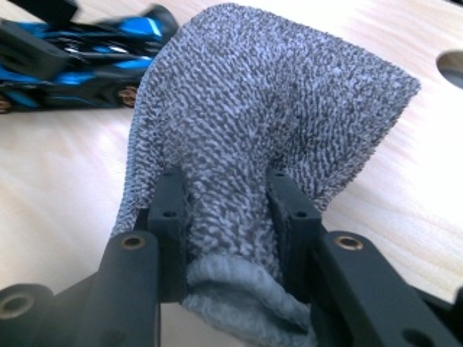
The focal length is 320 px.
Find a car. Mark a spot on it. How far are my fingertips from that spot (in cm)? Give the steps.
Where the fingertips would meet: at (218, 191), depth ≈ 11.2 cm
Car: at (112, 46), depth ≈ 20.3 cm
Forward = object depth − fingertip depth = 20.3 − 11.2 = 9.1 cm
Right of the fingertips ≈ -6.2 cm
Down from the fingertips ≈ -8.8 cm
Total distance = √(forward² + right² + down²) = √(9.1² + (-6.2)² + (-8.8)²) = 14.1 cm
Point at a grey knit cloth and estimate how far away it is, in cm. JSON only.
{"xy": [265, 97], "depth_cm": 9.7}
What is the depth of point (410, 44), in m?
0.251
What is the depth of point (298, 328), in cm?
7.5
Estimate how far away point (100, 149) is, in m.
0.194
